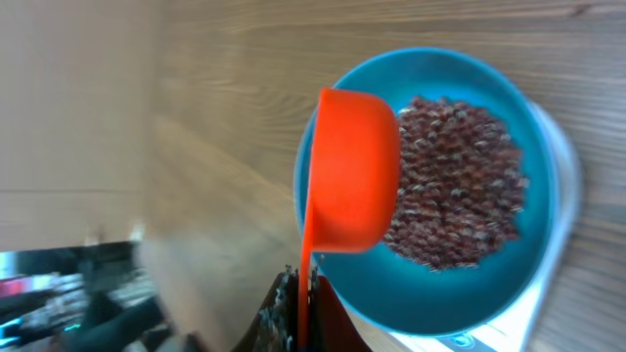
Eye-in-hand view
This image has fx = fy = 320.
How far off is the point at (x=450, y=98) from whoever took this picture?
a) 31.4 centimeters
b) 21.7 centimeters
b) 21.7 centimeters
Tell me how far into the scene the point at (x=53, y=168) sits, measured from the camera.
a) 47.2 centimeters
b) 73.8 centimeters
b) 73.8 centimeters
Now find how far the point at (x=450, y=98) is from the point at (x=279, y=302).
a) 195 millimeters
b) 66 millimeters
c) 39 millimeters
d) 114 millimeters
a) 195 millimeters
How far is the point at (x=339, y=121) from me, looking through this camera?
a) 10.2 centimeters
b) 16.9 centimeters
a) 10.2 centimeters
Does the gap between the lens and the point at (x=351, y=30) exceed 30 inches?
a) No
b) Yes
a) No
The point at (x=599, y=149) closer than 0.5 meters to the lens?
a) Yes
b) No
a) Yes
